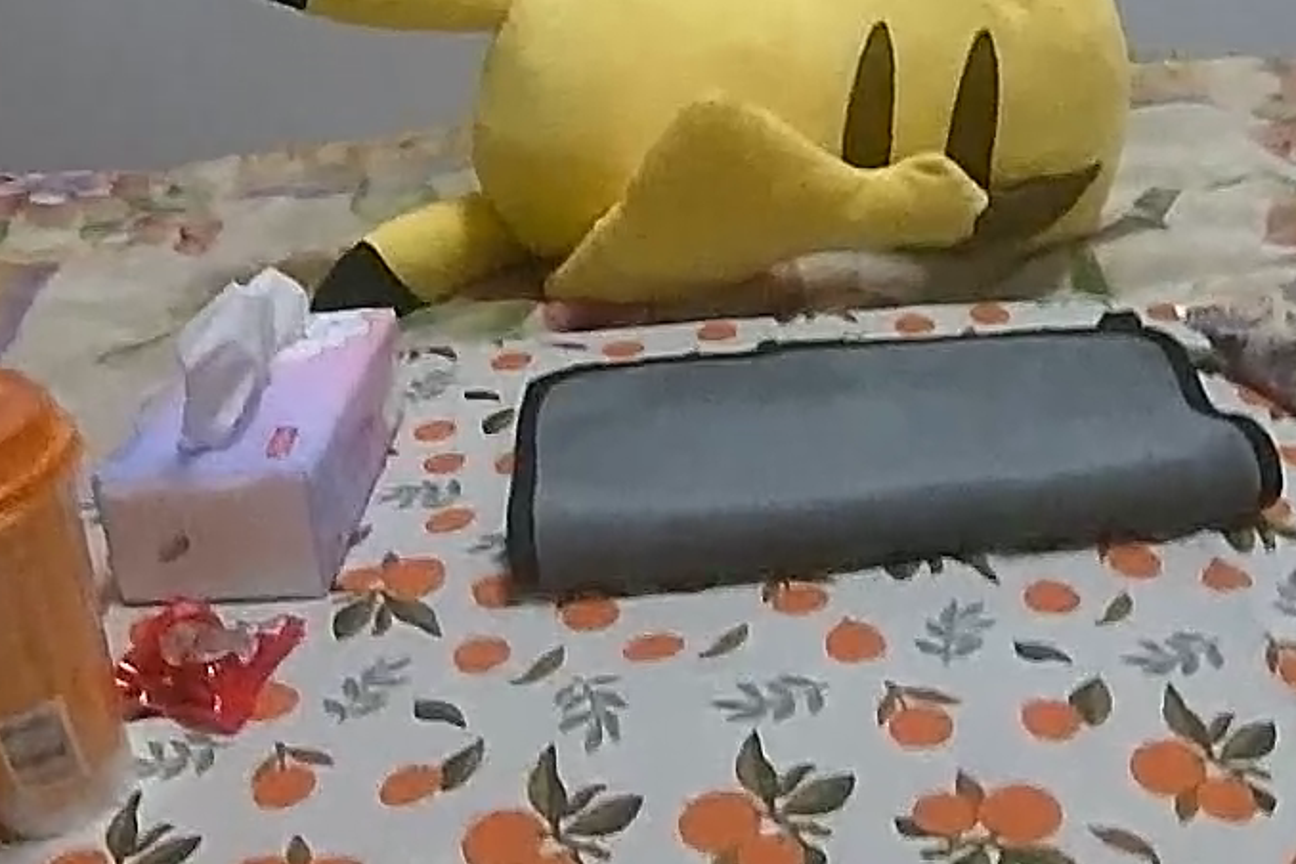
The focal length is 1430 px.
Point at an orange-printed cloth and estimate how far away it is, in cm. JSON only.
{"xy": [798, 811], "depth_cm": 42.8}
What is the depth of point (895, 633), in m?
0.503
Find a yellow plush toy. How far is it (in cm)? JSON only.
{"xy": [777, 104], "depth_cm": 75.5}
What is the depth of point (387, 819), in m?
0.424
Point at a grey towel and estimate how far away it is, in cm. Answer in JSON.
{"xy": [874, 471], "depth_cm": 56.0}
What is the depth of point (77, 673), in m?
0.401
